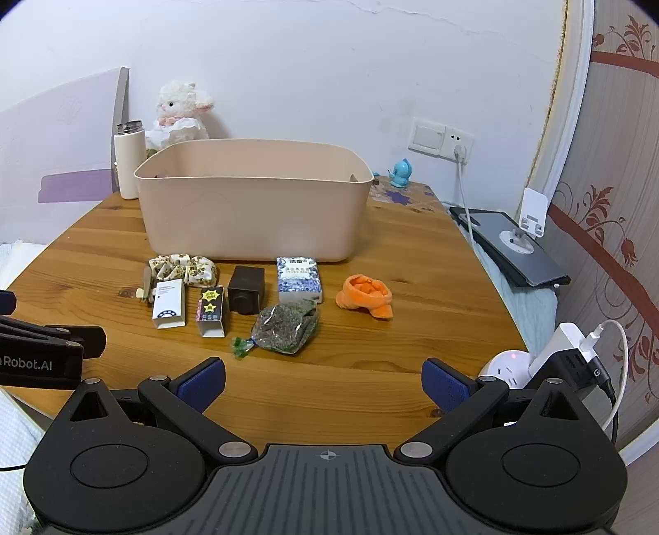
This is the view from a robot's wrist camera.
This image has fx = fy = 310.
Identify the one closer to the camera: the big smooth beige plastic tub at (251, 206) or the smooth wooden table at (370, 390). smooth wooden table
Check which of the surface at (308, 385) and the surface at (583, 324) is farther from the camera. surface at (583, 324)
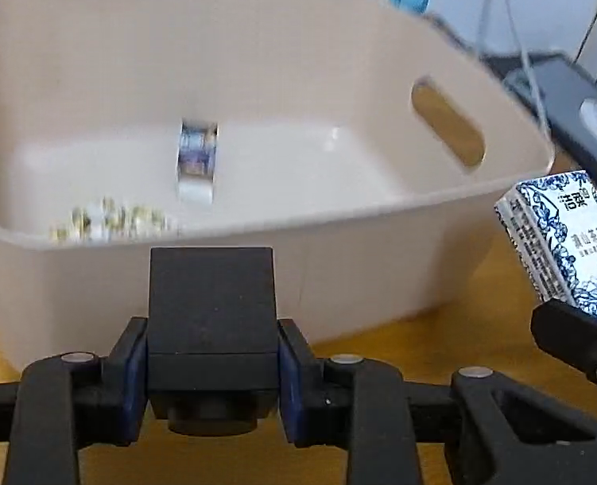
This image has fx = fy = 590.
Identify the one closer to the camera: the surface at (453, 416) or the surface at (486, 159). surface at (453, 416)
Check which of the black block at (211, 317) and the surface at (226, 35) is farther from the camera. surface at (226, 35)
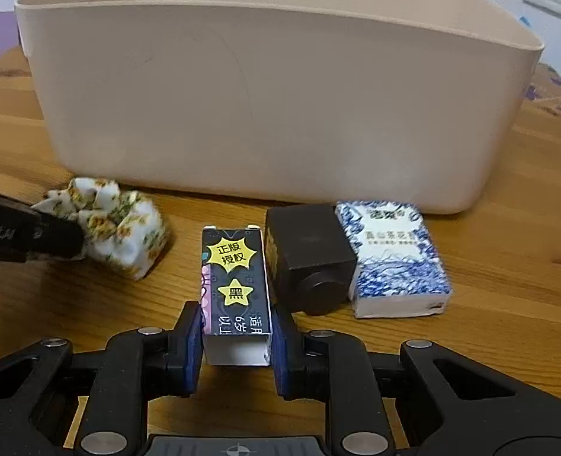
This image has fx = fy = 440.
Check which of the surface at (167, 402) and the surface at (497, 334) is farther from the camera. surface at (497, 334)
